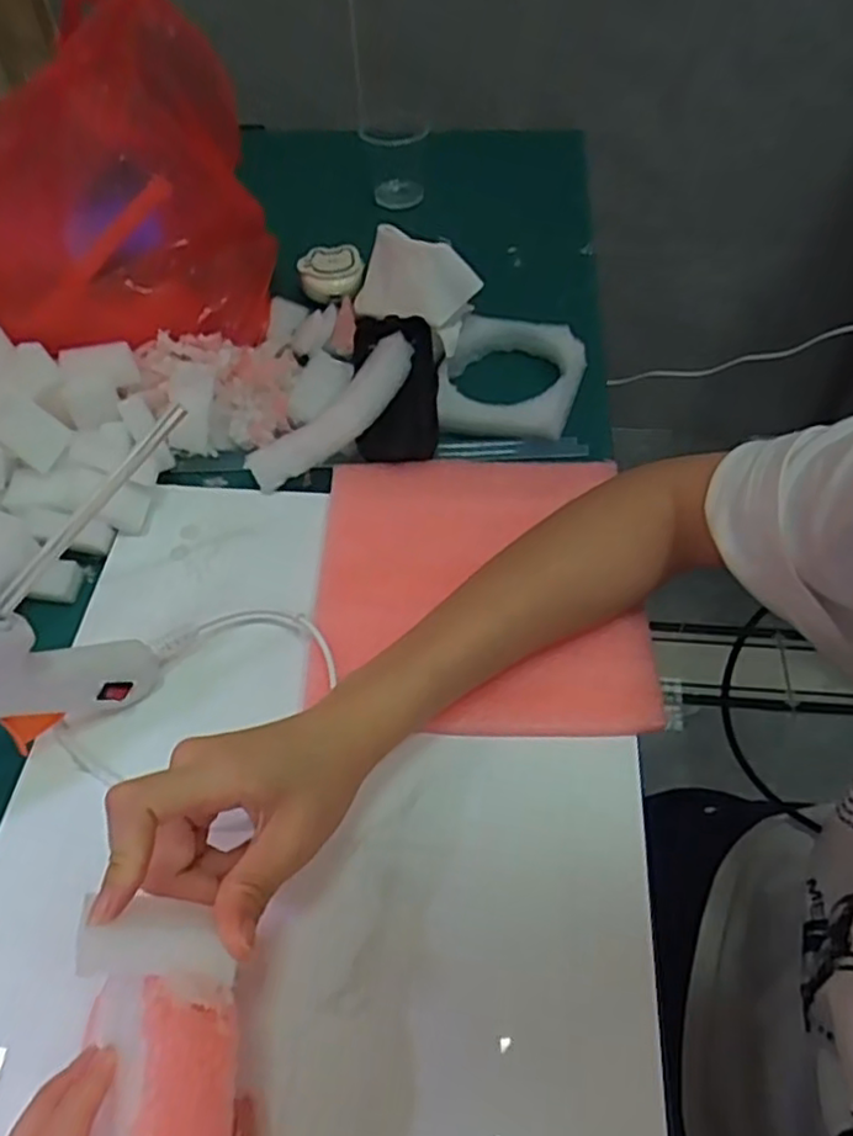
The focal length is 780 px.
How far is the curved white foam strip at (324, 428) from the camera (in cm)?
48.2
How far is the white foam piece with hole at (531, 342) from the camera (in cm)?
52.3
